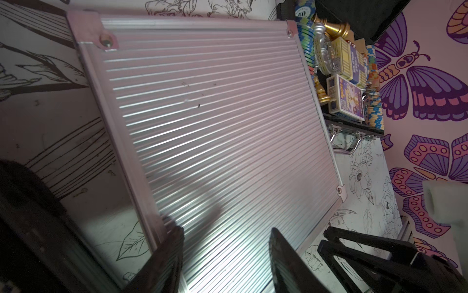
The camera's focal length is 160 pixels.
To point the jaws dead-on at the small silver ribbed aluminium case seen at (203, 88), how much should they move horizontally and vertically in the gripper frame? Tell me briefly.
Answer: You'd go 17 millimetres left and 67 millimetres up.
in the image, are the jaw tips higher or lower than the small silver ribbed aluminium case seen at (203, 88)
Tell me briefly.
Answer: The jaw tips are lower in the image.
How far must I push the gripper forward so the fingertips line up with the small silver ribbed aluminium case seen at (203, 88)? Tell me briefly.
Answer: Approx. 60 millimetres.
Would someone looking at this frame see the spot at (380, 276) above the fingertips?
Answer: No.
